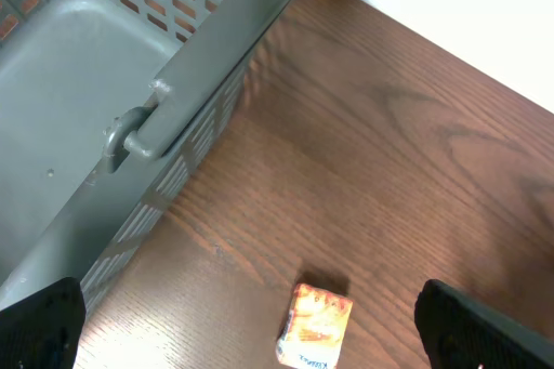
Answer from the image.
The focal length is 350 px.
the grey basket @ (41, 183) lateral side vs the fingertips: Left
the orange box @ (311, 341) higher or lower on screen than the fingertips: Lower
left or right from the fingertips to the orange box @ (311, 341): Right
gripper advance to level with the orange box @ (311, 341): 15.1cm
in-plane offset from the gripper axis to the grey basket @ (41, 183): Left by 21.2cm and down by 9.3cm
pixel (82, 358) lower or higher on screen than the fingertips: Lower
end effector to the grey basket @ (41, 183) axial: 24.7cm
